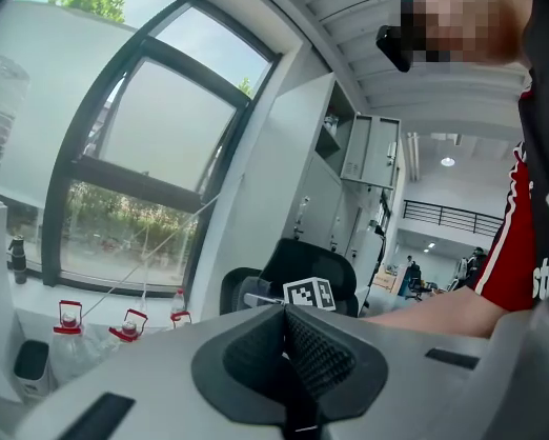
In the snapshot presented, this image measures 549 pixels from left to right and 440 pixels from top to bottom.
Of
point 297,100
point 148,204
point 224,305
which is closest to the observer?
point 224,305

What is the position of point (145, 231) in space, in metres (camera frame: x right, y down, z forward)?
(-0.843, 0.066, 0.894)

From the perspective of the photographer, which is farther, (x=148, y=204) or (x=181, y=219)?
(x=181, y=219)

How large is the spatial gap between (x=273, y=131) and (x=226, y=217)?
53.5 cm

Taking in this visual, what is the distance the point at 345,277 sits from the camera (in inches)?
20.74

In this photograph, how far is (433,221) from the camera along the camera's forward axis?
4295mm

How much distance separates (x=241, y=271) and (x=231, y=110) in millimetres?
1237

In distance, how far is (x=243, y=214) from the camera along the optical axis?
2.500 feet

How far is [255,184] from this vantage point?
2.487ft

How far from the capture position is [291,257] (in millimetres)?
481

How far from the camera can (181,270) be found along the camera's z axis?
1129 millimetres

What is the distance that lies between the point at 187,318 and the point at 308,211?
84.9 centimetres

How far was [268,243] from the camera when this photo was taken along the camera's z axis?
22.69 inches

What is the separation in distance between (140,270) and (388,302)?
429.4 cm

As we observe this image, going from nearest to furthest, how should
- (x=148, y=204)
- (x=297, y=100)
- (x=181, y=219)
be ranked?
(x=297, y=100), (x=148, y=204), (x=181, y=219)

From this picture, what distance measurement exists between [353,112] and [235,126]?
0.821 meters

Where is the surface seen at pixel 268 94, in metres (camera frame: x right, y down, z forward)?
(-0.054, -0.938, 1.020)

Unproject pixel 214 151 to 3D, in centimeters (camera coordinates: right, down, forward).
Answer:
(-46.0, -52.1, 112.7)

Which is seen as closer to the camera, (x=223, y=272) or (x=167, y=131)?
(x=223, y=272)

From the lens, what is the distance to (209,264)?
0.900 meters

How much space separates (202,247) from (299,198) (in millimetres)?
815

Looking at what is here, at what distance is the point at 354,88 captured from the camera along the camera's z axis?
1.433 m

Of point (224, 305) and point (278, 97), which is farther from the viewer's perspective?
point (278, 97)
